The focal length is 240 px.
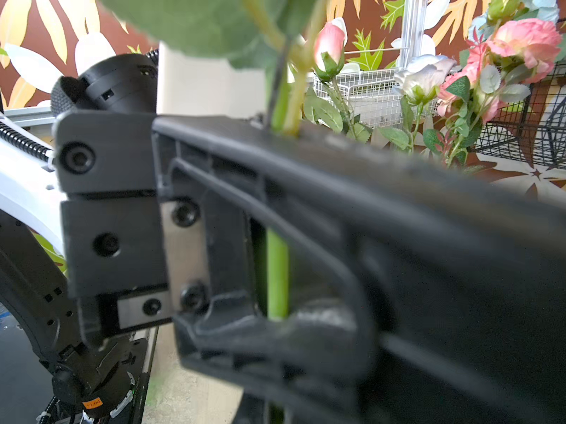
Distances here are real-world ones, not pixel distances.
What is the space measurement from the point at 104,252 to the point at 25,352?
2.201ft

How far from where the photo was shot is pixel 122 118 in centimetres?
6.1

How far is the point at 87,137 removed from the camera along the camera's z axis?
0.059m

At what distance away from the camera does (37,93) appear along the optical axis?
1.393ft

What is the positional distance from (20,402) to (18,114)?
0.468 m

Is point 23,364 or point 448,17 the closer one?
point 23,364

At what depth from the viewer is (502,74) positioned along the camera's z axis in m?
0.283

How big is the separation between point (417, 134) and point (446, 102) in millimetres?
62

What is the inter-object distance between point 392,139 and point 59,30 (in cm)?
60.2

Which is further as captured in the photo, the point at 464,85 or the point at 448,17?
the point at 448,17

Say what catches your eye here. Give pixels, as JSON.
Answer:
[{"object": "stem", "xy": [277, 271]}]

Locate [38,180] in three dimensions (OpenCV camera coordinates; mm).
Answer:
(-191, -23, 178)

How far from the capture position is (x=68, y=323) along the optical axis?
288mm

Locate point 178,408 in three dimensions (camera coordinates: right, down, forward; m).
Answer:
(-0.163, 0.284, 0.362)

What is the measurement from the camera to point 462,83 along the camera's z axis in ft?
0.911

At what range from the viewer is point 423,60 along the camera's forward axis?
0.343 meters

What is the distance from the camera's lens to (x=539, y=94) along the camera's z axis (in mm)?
413

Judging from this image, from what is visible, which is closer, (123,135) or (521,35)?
(123,135)
